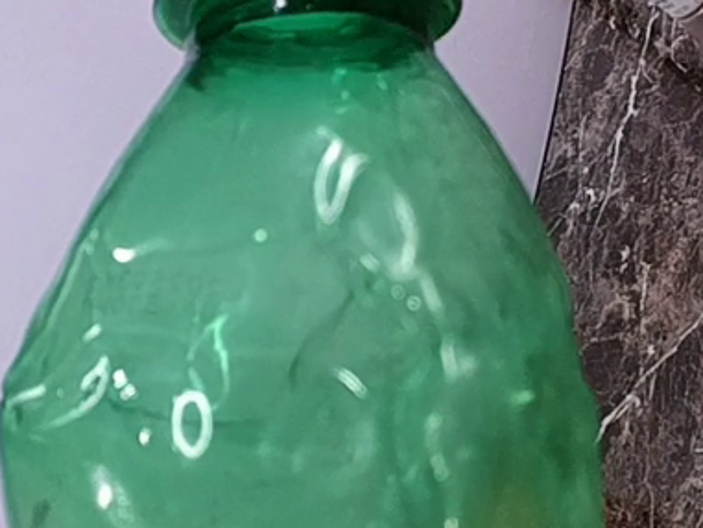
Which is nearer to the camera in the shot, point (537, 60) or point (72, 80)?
point (72, 80)

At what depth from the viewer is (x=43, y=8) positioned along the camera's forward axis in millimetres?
593

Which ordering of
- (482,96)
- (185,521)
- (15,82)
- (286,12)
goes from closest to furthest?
1. (185,521)
2. (286,12)
3. (15,82)
4. (482,96)

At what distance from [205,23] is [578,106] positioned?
725mm

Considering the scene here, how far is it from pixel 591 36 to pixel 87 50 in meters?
0.605

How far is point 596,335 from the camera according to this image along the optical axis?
52.3 centimetres

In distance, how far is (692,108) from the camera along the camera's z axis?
0.514 meters

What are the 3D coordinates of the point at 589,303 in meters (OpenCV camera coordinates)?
(0.217, 0.033, 0.550)

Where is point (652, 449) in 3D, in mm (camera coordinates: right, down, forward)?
(217, 127, 405)

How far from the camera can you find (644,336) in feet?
1.523

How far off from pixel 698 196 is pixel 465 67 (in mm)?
379

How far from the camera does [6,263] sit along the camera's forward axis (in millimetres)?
537

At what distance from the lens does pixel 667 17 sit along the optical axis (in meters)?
0.598

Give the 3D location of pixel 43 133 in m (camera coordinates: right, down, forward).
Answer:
(-0.303, -0.135, 0.571)

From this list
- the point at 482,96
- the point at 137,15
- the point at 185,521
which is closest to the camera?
the point at 185,521

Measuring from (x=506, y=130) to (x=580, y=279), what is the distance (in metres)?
0.260

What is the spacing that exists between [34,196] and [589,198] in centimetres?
55.1

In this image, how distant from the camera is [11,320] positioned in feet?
1.736

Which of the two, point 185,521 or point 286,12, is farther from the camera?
point 286,12

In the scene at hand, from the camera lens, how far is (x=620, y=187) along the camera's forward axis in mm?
576

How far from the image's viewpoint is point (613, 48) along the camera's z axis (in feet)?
2.240

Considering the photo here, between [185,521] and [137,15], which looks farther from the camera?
[137,15]
